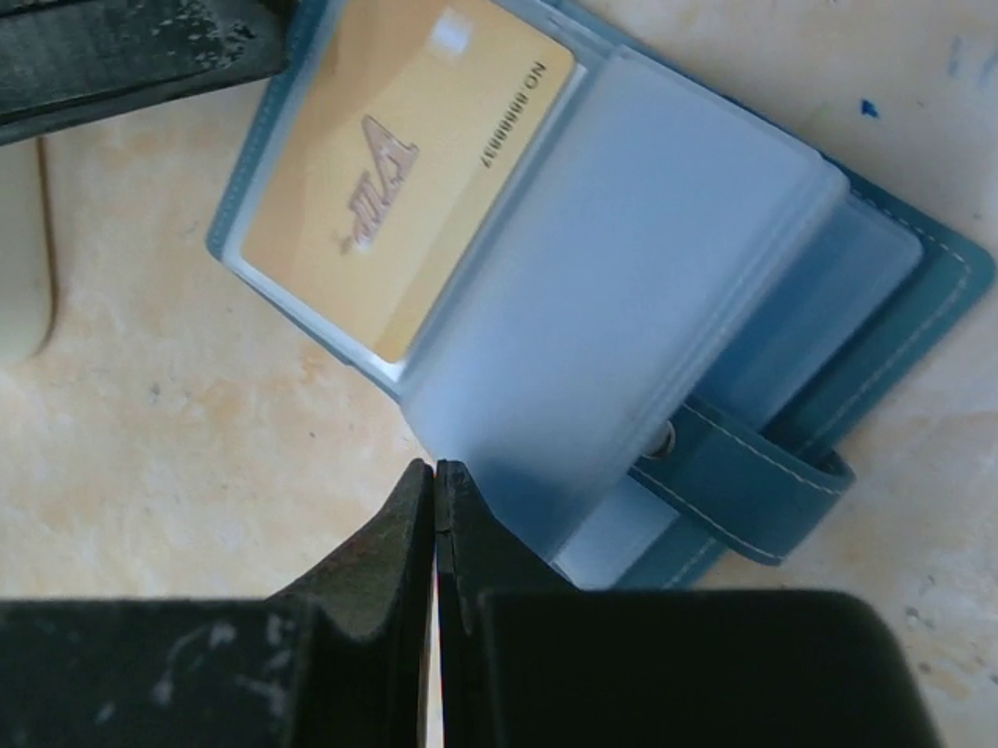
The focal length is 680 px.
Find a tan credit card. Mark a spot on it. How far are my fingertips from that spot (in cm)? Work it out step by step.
Where the fingertips would meet: pixel (439, 471), depth ≈ 14.9 cm
Tan credit card: pixel (440, 77), depth ≈ 15.3 cm
Forward = object depth - fingertip depth = 15.3 - 14.9 = 0.4 cm
Right of the fingertips ≈ 0.0 cm
Down from the fingertips ≈ -8.9 cm
Total distance = √(forward² + right² + down²) = √(0.4² + 0.0² + (-8.9)²) = 8.9 cm
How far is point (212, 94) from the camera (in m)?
0.22
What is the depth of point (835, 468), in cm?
12.6
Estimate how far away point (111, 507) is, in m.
0.28
